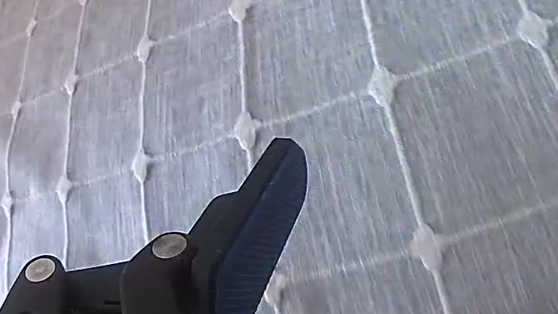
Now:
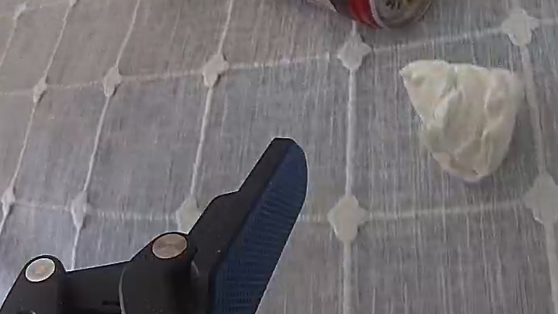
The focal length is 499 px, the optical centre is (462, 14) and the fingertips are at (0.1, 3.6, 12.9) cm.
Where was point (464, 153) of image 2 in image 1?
out of view
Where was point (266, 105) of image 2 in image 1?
out of view
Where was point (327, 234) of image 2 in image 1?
[228, 21]
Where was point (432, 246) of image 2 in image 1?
[290, 7]
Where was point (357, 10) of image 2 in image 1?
out of view
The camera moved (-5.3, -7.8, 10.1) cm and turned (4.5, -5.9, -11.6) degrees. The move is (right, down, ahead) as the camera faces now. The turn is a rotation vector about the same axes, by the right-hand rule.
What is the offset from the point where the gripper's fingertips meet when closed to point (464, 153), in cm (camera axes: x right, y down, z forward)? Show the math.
Match in image 1: out of view, so can't triangulate
Estimated depth ≈ 14.0 cm
Right of the camera = (x - centre x) × depth / focal length = (464 - 462) × 14.0 / 499 = 0.1 cm
Down from the camera = (y - centre y) × depth / focal length = (153 - 14) × 14.0 / 499 = 3.9 cm
Offset = (right, down, depth) - fingertips = (0.1, 3.9, 14.0) - (0.1, 3.6, 12.9) = (0.0, 0.3, 1.1) cm
Between the fingers? maybe
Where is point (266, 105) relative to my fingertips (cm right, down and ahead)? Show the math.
Match in image 1: out of view, so can't triangulate
Estimated depth ≈ 19.8 cm
Right of the camera ≈ -8.4 cm
Down from the camera ≈ 3.9 cm
Offset = (right, down, depth) - fingertips = (-8.4, 3.9, 19.8) - (0.1, 3.6, 12.9) = (-8.5, 0.3, 6.9) cm
Between the fingers? no
